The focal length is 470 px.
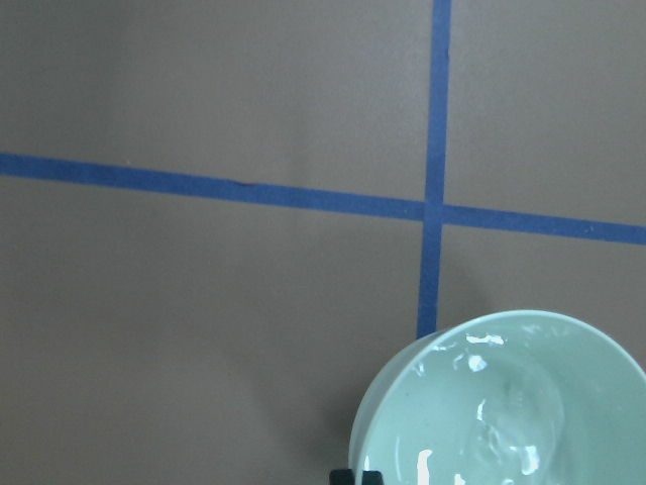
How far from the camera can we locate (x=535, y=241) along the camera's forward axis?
241 millimetres

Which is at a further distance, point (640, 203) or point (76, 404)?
point (640, 203)

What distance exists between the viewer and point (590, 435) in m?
0.209

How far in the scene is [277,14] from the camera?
230 millimetres

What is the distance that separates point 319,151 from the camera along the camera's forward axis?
0.229m

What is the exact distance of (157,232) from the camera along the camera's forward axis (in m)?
0.216

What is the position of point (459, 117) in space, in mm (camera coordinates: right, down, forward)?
(70, -65, 241)

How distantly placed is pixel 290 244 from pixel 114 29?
5.11 inches

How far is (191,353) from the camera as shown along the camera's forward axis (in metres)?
0.214

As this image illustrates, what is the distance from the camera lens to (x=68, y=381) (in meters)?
0.206

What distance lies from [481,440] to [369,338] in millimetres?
70

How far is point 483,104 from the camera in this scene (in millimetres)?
243

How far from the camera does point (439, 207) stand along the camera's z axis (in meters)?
0.236

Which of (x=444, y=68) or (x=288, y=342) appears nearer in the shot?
(x=288, y=342)

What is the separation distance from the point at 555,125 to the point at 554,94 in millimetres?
17

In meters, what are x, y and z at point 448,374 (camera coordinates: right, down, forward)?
(0.058, 0.060, 0.218)

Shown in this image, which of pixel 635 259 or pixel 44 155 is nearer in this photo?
pixel 44 155

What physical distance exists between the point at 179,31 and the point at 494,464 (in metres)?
0.253

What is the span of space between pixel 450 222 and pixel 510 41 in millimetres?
103

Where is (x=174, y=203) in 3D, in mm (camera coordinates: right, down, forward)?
(-69, -19, 218)

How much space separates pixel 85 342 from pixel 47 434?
0.140ft
